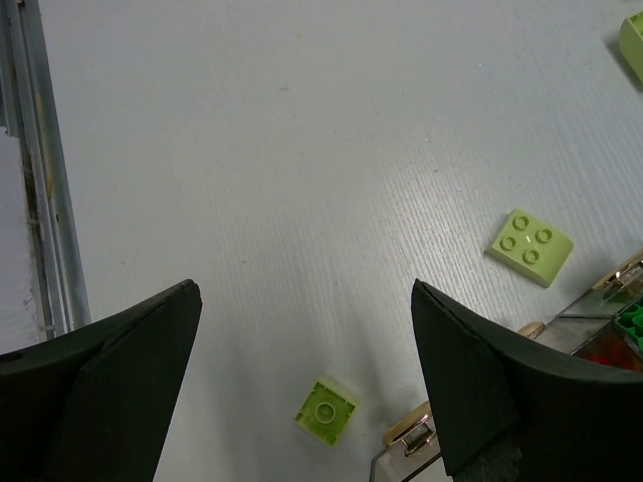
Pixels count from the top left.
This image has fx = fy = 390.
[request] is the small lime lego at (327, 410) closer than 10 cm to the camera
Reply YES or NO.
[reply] NO
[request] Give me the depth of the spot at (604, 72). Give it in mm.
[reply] It's about 283 mm away.
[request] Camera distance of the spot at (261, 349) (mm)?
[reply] Approximately 287 mm.
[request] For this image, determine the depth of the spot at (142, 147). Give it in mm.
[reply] 331 mm from the camera.
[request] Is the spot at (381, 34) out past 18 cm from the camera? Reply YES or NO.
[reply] YES
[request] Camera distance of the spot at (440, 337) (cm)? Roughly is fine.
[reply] The spot at (440, 337) sits about 12 cm away.
